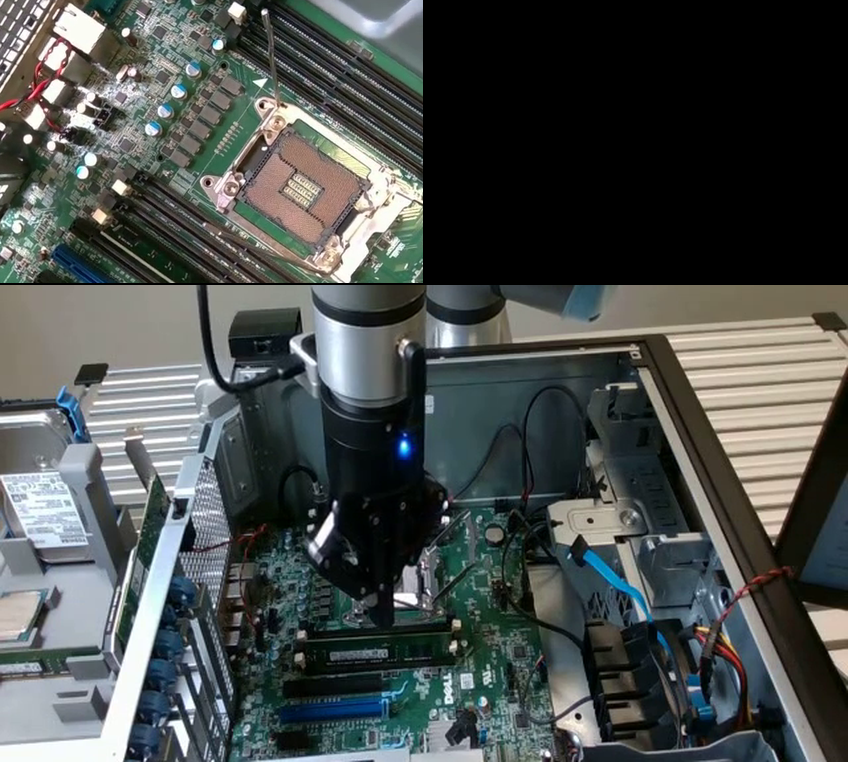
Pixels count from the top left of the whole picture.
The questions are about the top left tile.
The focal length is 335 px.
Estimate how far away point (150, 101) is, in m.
0.202
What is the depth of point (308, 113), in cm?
19.5
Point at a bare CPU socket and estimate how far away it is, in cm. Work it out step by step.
Location: (303, 193)
Endpoints: (261, 160), (343, 219)
Size in pixels = √((343 - 261)² + (219 - 160)²) = 101 px
True size ≈ 5.9 cm
Depth = focal length · true size / size in pixels = 335 · 5.9 / 101 = 19.6 cm
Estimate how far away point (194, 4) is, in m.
0.197
